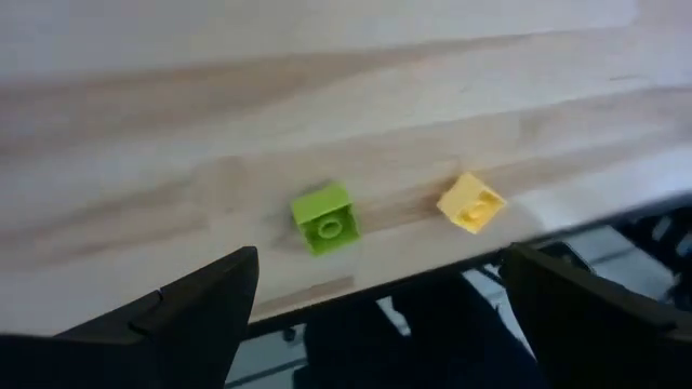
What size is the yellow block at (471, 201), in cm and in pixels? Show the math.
True span ≈ 3.4 cm
Edges: (453, 222), (487, 185)
Span in pixels = √((487 − 453)² + (222 − 185)²) = 50 px
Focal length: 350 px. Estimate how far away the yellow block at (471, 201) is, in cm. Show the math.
Distance from the camera = focal length × true span / span in pixels = 350 × 3.4 / 50 = 23.8 cm
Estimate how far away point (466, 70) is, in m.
0.196
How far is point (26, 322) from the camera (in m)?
0.195
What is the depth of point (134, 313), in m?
0.064
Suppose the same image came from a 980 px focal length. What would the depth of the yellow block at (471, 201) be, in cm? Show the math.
Distance from the camera = focal length × true span / span in pixels = 980 × 3.4 / 50 = 66.6 cm
